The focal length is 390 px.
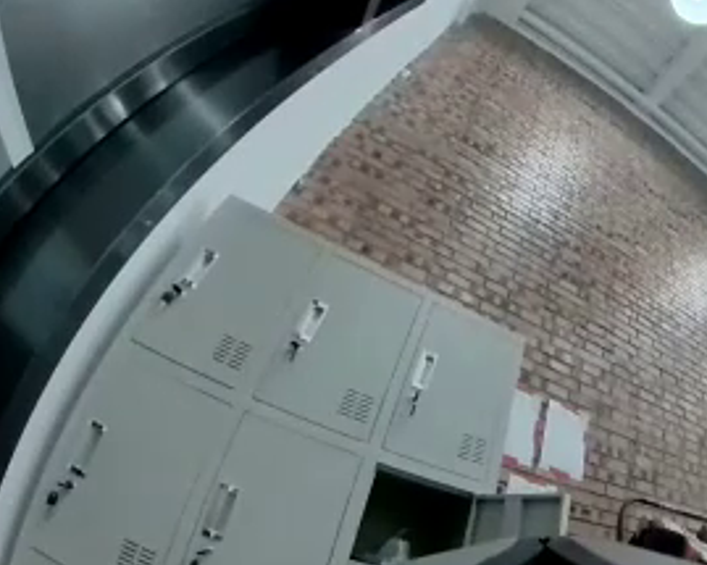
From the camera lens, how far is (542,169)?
7.286ft

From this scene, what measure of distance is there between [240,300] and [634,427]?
5.334ft

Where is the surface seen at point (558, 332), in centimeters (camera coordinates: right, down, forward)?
(88.5, 21.5, 157.8)

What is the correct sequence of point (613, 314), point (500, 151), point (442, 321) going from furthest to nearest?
point (500, 151) → point (613, 314) → point (442, 321)

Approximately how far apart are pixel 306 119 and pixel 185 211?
695mm

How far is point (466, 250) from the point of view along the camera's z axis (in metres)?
1.74

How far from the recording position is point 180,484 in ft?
2.46

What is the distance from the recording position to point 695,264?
2.12m

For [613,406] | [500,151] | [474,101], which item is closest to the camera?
[613,406]

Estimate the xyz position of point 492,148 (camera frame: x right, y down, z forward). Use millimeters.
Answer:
(765, -811, 2210)

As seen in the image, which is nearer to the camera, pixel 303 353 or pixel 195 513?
pixel 195 513

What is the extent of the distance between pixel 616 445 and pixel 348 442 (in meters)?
1.22

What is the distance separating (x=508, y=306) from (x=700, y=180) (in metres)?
3.22

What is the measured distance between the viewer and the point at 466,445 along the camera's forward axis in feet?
2.83

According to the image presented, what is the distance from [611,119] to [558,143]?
1119 mm

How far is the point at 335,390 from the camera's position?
900 mm

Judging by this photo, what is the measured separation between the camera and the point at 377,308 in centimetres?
102.9

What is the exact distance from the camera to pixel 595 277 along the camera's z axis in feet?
5.96

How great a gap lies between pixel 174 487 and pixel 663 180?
12.179 ft

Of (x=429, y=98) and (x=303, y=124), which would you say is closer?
(x=303, y=124)

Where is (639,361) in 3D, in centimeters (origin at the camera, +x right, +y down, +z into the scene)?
(137.5, 38.0, 156.7)

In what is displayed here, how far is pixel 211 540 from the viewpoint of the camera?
70.3 cm

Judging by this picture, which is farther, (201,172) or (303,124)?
(303,124)
